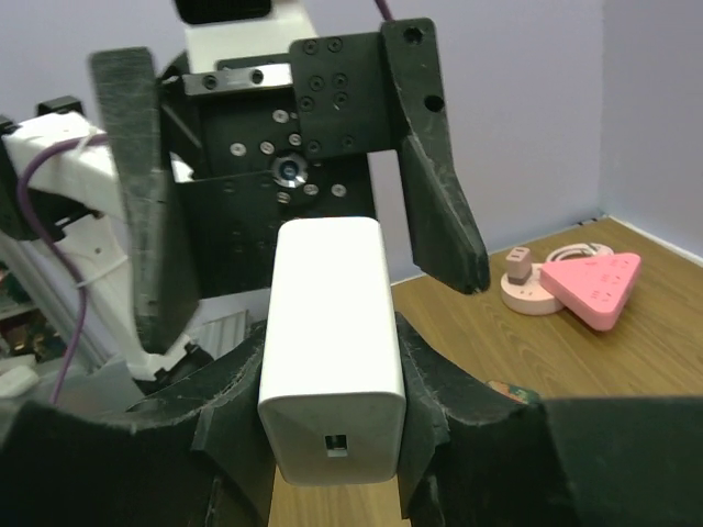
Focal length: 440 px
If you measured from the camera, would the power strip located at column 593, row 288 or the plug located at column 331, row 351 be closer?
The plug.
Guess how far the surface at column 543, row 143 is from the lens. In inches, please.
31.5 in.
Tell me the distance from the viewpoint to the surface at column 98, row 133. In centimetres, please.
37.5 cm.
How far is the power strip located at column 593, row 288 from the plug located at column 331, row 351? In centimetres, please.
58.2 cm.
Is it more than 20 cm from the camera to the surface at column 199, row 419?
No.
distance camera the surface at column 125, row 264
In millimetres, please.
472 mm.
